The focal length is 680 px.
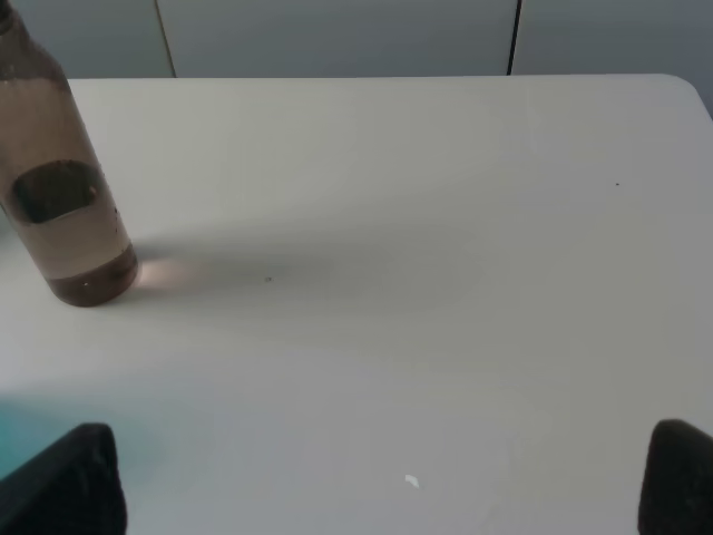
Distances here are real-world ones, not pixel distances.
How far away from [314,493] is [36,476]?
303mm

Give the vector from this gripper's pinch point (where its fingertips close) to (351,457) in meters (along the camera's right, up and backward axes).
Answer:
(-0.007, -0.081, -0.280)

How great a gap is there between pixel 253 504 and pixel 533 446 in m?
0.17

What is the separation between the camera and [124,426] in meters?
0.42

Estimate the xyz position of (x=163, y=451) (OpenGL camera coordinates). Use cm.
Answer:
(-11.6, -10.8, -40.4)

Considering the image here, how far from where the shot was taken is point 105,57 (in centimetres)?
81.3

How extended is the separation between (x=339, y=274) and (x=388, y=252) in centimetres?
4.3

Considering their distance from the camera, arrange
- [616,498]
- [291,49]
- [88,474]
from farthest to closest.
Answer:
[291,49] > [616,498] > [88,474]

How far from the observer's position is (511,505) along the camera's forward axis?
0.38 m

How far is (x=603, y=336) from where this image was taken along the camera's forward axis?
45.8 cm

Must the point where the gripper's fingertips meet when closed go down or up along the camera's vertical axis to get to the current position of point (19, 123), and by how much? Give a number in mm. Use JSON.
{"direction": "up", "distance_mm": 110}

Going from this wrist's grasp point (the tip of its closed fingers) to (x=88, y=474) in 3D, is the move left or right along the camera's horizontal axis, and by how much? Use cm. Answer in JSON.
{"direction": "left", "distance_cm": 4.8}

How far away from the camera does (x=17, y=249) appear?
1.685ft

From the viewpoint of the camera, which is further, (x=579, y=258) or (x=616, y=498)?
(x=579, y=258)

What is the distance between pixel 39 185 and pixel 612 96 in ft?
1.65

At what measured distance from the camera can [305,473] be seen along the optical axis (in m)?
0.39

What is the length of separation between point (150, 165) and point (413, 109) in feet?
0.80

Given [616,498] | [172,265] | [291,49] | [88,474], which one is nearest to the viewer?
[88,474]

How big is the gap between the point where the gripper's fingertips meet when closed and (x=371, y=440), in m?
0.30

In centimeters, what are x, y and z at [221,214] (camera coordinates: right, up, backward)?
(-11.0, 4.4, -54.0)

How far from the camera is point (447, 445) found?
1.329ft

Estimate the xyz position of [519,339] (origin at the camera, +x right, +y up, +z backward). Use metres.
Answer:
(0.108, -0.047, -0.456)

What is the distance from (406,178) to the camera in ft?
1.86

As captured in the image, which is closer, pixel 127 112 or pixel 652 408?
pixel 652 408

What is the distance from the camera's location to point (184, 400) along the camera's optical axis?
427mm

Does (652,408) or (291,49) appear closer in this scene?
(652,408)

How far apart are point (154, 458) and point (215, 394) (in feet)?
0.17
